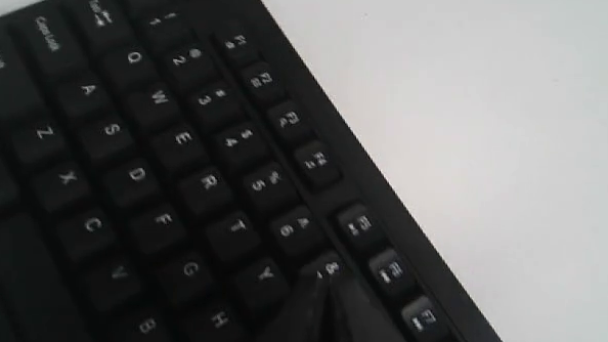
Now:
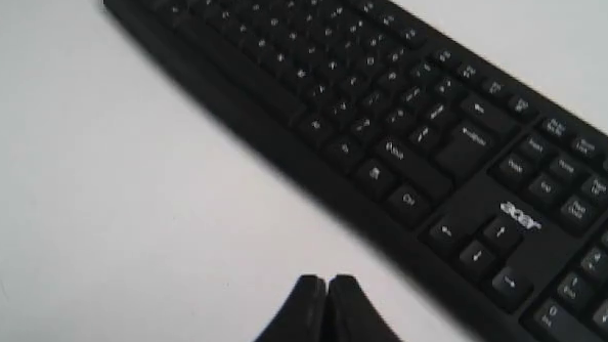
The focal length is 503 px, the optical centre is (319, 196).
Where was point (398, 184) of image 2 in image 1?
out of view
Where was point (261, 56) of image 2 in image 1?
out of view
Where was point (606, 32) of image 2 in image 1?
out of view
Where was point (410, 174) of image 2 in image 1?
out of view
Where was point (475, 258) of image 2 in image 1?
out of view
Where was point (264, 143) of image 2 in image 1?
out of view
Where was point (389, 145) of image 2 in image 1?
out of view
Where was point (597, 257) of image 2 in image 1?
out of view
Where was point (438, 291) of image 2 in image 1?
out of view
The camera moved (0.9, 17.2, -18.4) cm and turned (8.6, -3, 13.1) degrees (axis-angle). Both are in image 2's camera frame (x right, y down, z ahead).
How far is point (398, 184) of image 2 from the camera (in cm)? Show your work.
In image 1: out of view, so can't triangulate
Estimated depth ≈ 27.3 cm
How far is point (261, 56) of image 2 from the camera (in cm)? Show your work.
In image 1: out of view, so can't triangulate
Estimated depth ≈ 32.3 cm
